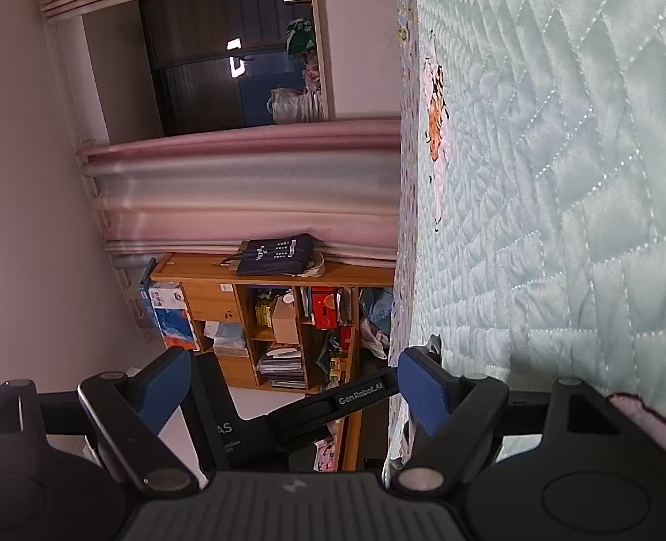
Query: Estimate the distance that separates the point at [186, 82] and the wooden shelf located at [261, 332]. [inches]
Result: 73.8 in
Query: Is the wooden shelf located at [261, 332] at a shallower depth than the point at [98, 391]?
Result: no
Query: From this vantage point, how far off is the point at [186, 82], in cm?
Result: 280.6 cm
